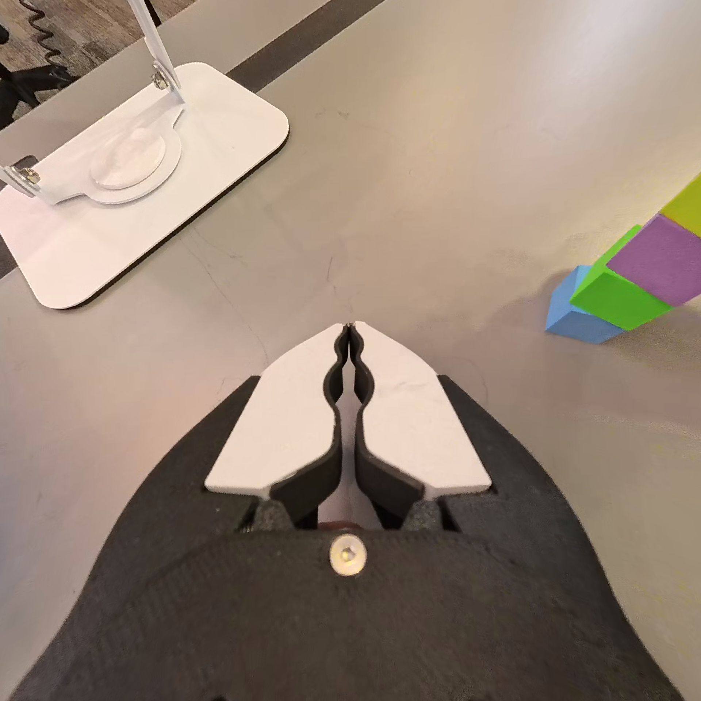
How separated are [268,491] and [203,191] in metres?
0.233

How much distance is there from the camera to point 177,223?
211mm

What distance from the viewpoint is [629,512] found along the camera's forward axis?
0.125 metres

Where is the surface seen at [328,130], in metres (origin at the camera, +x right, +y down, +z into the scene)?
(-0.017, -0.170, 0.227)

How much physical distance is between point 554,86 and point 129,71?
0.384 metres

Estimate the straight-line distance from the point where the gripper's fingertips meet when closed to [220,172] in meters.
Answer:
0.176

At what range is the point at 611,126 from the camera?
0.628 ft

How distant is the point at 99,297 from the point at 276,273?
0.128 metres

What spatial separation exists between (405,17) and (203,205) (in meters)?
0.248

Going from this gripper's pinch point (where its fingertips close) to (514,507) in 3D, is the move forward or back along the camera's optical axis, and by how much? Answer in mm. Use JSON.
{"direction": "back", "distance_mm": 83}

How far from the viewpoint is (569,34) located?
22.4 cm

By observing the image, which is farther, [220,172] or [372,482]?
[220,172]

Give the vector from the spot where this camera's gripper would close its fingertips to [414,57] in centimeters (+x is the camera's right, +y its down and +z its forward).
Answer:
(5.3, -22.8, 9.7)

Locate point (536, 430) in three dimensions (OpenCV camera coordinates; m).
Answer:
(0.089, 0.038, 0.141)

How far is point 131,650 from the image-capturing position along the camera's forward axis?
4.0 cm

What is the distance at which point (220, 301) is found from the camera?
0.189 metres

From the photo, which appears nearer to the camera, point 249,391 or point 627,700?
point 627,700

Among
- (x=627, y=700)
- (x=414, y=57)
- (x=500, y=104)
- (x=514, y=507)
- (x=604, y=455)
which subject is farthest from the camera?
(x=414, y=57)

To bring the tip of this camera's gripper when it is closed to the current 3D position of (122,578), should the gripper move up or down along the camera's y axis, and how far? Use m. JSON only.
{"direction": "down", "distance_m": 0.049}

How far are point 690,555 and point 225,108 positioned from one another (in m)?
0.395

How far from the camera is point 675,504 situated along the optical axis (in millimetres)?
124

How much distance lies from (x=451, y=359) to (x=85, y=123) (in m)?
0.388

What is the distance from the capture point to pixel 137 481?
0.159 meters

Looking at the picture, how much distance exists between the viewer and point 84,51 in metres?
1.795

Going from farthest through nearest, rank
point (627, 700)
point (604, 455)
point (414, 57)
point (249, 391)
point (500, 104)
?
point (414, 57) > point (500, 104) > point (604, 455) > point (249, 391) > point (627, 700)

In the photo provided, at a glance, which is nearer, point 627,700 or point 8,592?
point 627,700

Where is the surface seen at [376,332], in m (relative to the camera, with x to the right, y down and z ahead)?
(0.010, -0.007, 0.117)
